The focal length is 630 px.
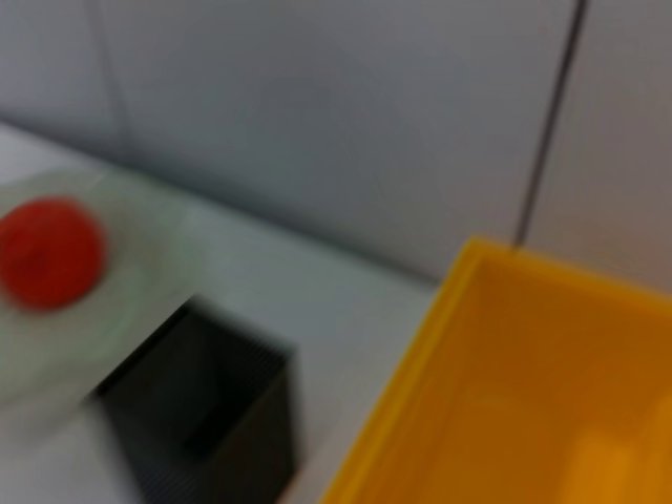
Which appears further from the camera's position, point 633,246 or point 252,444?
point 633,246

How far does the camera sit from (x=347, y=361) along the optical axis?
0.455 meters

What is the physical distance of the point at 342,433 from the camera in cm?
41.3

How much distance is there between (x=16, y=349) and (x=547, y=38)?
1.356 feet

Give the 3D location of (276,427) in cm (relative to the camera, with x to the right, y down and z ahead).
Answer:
(-3.6, 9.5, 34.5)

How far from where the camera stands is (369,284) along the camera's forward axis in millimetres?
512

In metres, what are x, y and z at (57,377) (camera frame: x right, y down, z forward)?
(-0.198, 0.086, 0.445)

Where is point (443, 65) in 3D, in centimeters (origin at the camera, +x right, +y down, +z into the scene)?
(6.5, -12.2, 41.4)

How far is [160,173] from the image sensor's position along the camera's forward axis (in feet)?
2.054

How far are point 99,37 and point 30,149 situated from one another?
0.167 meters

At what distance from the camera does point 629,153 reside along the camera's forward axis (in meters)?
0.393

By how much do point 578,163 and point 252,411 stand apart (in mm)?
257

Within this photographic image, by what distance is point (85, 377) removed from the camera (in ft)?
1.458

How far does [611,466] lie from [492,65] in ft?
0.846

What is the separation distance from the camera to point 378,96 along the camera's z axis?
17.78 inches

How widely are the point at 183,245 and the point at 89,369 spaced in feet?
0.445

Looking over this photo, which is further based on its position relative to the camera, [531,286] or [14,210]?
[14,210]

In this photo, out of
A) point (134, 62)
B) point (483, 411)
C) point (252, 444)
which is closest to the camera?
point (252, 444)

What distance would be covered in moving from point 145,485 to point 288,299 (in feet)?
0.622

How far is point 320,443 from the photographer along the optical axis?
0.408 meters

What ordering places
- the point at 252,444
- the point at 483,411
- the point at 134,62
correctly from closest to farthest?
the point at 252,444, the point at 483,411, the point at 134,62

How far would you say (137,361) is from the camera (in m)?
0.333

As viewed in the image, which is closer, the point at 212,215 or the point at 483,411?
the point at 483,411
